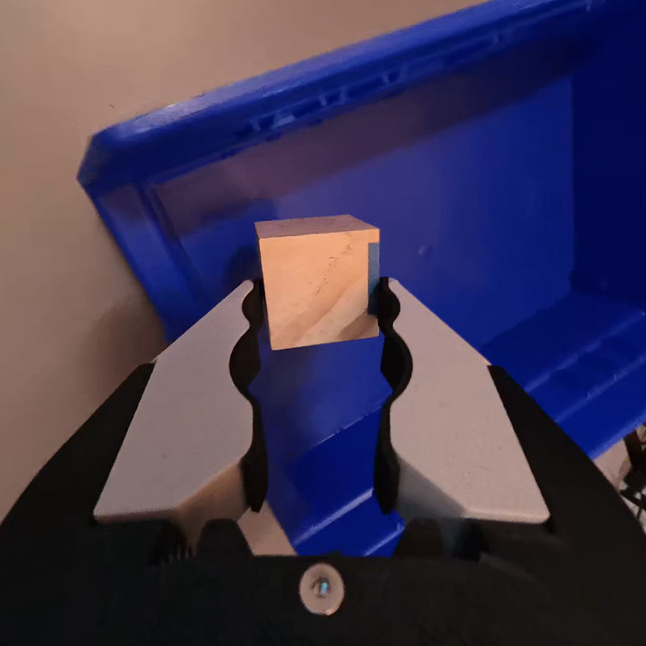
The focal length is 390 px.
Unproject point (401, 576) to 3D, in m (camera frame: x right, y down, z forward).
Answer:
(0.010, 0.033, 0.051)

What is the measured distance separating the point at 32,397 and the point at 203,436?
0.527 feet

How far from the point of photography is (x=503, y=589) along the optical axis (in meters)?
0.050

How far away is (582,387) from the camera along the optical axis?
0.241 metres

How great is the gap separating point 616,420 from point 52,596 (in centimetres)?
26.1

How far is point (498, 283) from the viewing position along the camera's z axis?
281 mm

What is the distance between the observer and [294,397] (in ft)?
0.794

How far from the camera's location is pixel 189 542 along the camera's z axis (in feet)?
0.219

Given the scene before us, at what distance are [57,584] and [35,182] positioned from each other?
163 mm

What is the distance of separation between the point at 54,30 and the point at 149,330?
0.126 meters

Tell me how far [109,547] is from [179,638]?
1.9cm

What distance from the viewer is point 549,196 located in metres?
0.272

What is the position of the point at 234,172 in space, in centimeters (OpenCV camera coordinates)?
(-4.3, -7.2, 18.5)

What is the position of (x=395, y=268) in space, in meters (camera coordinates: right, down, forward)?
(0.044, -0.034, 0.240)

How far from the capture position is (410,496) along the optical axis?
71 millimetres

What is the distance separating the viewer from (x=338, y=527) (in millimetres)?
215

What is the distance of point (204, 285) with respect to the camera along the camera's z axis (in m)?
0.198
